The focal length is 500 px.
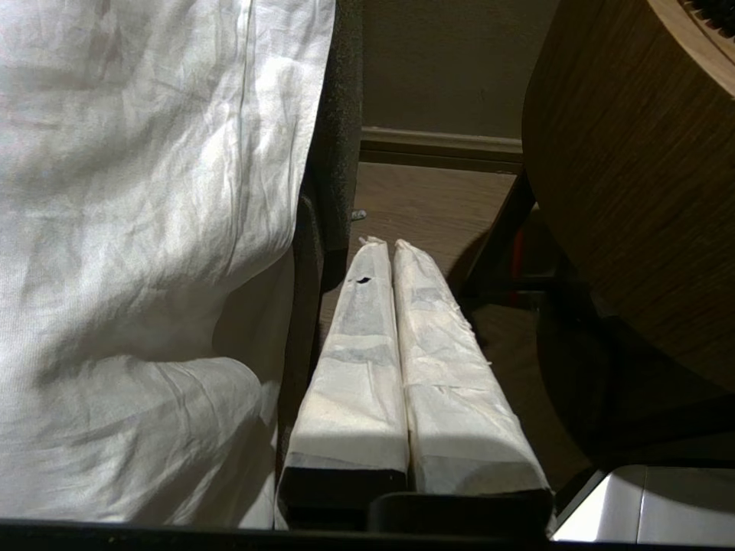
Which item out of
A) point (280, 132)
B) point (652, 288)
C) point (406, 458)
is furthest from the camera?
point (652, 288)

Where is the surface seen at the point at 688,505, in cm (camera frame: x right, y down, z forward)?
(26.9, 19.3, 42.8)

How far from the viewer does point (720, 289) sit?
24.6 cm

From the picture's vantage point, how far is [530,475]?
0.236 feet

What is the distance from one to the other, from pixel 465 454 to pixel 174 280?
129 millimetres

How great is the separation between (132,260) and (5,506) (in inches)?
3.14

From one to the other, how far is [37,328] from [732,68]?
0.858 feet

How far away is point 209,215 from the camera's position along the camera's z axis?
18.9 cm

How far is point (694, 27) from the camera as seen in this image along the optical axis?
213 millimetres

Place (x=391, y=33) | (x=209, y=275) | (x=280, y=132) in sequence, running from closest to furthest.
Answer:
(x=209, y=275) < (x=280, y=132) < (x=391, y=33)

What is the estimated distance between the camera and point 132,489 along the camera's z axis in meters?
0.158

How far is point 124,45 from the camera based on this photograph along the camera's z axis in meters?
0.165

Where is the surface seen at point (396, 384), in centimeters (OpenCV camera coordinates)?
(0.5, 1.9, 8.8)

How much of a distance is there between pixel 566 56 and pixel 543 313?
1.667ft

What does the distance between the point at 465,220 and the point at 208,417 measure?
2.122 feet

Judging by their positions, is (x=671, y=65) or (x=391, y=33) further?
(x=391, y=33)

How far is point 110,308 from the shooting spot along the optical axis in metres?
0.149

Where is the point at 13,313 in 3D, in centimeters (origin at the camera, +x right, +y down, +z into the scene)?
(-9.4, 1.0, 12.8)

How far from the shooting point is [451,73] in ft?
2.355

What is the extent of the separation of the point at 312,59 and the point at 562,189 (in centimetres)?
17.7

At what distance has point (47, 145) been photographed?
0.461ft

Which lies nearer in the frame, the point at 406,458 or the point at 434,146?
the point at 406,458

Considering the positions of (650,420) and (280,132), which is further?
(650,420)
